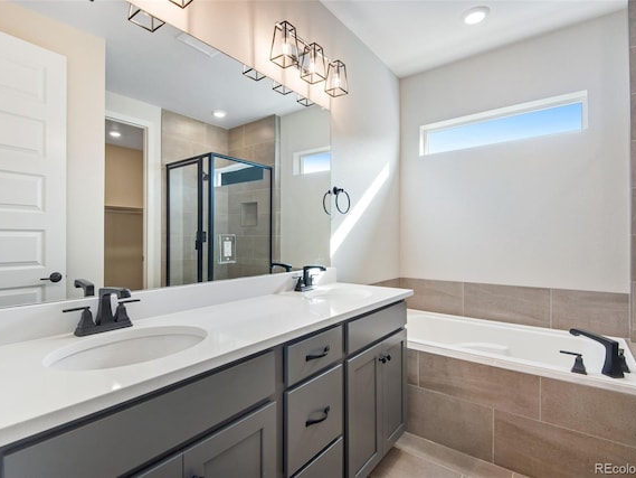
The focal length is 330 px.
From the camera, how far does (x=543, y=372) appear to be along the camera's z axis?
5.61 feet

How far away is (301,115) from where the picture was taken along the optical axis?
2.06m

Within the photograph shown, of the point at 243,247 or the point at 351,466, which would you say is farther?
the point at 243,247

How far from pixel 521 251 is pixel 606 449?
1409 mm

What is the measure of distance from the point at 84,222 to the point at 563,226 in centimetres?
296

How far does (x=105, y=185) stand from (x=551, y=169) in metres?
2.88

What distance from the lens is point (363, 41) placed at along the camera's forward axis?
258 centimetres

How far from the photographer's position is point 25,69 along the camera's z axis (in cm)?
95

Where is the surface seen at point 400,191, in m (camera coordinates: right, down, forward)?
(0.80, -0.46, 3.19)

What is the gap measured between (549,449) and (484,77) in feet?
8.74

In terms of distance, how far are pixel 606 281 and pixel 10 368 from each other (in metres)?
3.16

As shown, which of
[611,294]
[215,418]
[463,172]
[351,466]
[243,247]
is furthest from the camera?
[463,172]

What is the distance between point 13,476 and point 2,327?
1.85ft

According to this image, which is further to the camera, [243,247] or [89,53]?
[243,247]

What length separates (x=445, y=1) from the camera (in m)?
2.15

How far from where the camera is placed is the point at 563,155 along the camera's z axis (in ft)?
8.04

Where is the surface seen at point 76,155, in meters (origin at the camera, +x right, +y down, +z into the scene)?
(-0.81, -0.28, 1.07)

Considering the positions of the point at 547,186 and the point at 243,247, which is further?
the point at 547,186

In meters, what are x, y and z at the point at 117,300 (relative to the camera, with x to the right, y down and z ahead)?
(-0.71, 0.22, 1.13)

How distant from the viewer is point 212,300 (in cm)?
147

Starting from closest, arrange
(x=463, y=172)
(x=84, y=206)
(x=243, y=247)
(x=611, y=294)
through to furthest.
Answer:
1. (x=84, y=206)
2. (x=243, y=247)
3. (x=611, y=294)
4. (x=463, y=172)

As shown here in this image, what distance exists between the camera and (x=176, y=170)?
4.47ft

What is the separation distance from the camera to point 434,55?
9.15ft
